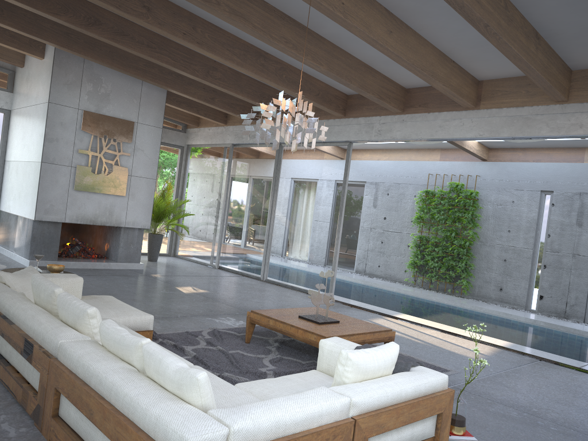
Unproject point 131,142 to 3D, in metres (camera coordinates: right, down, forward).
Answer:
(-2.92, -1.41, 9.15)

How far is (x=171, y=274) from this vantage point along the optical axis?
944cm

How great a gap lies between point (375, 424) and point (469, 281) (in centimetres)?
940

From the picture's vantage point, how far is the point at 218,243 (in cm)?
1112

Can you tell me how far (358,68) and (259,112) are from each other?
371 cm

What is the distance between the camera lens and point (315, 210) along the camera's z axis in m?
9.22

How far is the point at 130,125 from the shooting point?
9112 mm

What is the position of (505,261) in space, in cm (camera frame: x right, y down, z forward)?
(449, 87, 1081)

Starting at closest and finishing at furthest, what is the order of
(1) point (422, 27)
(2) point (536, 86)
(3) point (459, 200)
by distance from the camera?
(1) point (422, 27) → (2) point (536, 86) → (3) point (459, 200)

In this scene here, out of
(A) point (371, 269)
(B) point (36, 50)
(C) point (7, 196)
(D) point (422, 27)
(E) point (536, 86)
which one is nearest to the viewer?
(D) point (422, 27)

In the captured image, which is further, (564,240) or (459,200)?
(459,200)

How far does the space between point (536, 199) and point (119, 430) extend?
33.3ft

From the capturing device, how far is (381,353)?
299cm

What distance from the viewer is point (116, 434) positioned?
2196 mm

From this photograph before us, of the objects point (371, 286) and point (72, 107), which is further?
point (371, 286)

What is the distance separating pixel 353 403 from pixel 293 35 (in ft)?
15.7

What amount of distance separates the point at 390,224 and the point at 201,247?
4802mm

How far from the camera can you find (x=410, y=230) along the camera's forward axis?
12565 mm

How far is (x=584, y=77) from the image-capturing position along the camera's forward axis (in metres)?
6.01

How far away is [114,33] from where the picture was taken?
7.00m

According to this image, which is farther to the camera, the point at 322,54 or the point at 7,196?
the point at 7,196

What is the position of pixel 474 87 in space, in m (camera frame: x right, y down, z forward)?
(2.43, -1.80, 6.88)

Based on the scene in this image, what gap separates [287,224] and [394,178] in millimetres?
4414
